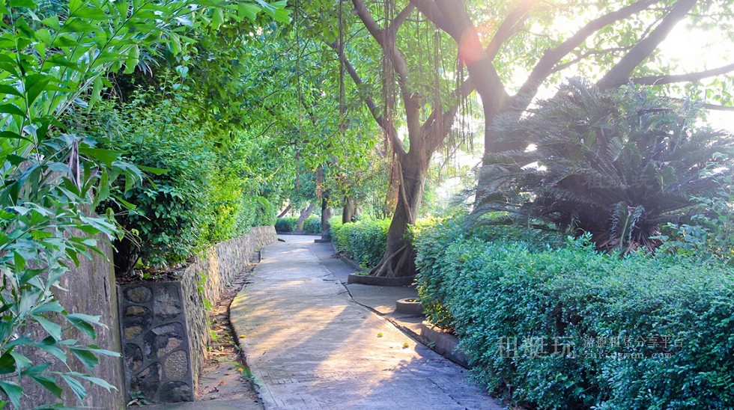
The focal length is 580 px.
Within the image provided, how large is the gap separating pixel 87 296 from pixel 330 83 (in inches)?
498

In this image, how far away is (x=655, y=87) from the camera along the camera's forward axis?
10438mm

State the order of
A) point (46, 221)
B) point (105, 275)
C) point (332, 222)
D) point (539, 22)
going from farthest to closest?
point (332, 222) → point (539, 22) → point (105, 275) → point (46, 221)

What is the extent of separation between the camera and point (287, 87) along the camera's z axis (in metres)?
14.8

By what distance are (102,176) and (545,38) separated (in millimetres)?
14789

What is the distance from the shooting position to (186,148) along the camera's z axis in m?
5.88

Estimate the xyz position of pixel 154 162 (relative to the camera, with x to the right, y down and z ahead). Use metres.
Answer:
(-1.98, -0.39, 5.41)

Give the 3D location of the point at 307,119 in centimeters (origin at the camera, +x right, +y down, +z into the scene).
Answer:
(-194, -280, 1898)

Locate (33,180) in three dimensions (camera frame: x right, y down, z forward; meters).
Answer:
(-1.00, -0.07, 1.75)

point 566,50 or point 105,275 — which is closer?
point 105,275

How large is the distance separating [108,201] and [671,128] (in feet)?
20.3

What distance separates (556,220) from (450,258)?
5.71ft

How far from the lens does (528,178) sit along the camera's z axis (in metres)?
7.55

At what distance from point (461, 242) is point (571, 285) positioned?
10.3 ft

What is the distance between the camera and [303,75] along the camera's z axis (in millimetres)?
14438

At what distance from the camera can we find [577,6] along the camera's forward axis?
12281 mm

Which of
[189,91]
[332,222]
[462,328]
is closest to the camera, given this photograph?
[462,328]

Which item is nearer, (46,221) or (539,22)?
(46,221)

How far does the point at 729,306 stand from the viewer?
9.23ft

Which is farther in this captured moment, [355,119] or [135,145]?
[355,119]

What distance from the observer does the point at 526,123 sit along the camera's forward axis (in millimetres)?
7641

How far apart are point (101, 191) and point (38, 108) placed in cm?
35

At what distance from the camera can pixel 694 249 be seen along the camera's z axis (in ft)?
16.8
